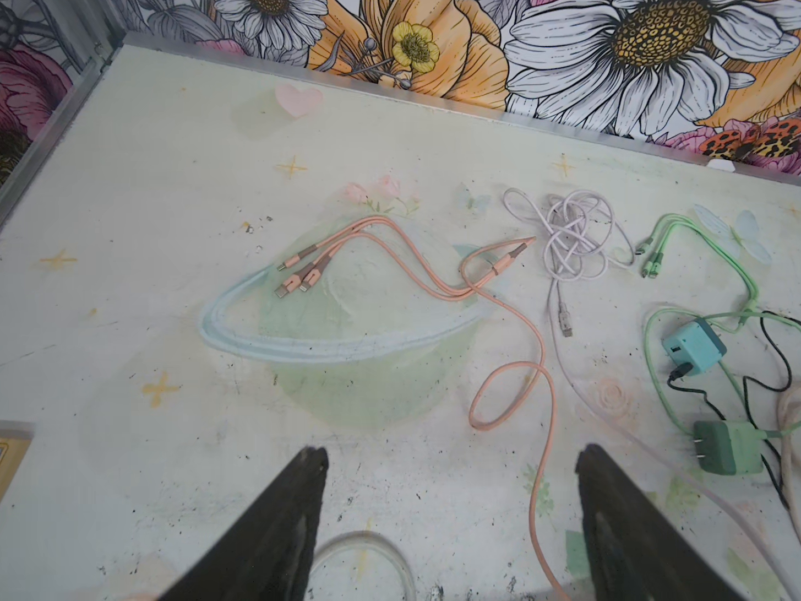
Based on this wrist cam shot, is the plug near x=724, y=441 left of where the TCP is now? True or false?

False.

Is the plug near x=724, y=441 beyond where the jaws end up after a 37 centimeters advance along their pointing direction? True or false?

False.

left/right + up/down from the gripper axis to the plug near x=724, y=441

24.7 centimeters right, 19.8 centimeters down.

